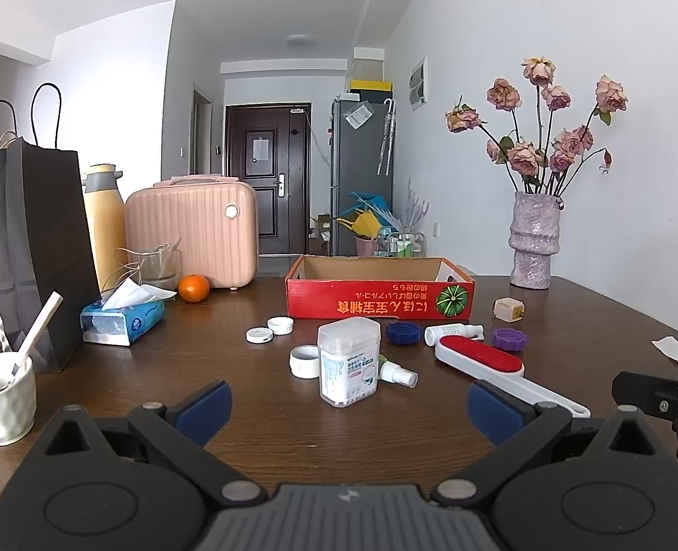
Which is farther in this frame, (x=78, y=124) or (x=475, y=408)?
(x=78, y=124)

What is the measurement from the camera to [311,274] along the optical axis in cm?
83.9

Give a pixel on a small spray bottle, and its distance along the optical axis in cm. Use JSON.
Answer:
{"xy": [395, 371], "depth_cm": 40.8}

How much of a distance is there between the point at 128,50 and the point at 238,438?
3374mm

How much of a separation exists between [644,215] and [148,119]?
10.341 feet

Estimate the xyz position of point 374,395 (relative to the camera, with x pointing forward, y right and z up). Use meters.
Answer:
(0.395, 0.039, -0.133)

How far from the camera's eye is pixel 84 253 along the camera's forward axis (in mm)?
545

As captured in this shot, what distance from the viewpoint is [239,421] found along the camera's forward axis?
34.2 cm

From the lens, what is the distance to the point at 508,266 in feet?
4.451

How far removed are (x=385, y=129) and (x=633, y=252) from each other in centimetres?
280.7

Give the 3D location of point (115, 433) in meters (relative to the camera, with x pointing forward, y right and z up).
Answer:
(0.079, -0.060, -0.041)

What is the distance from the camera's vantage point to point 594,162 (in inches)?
31.81

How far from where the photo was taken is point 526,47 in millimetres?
1039

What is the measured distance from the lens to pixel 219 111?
4371mm

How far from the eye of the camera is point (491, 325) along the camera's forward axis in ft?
1.972

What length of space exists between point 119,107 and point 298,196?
2.823m

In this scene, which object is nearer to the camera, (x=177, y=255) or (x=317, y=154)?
(x=177, y=255)

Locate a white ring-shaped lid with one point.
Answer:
(304, 361)

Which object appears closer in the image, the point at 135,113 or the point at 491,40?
the point at 491,40
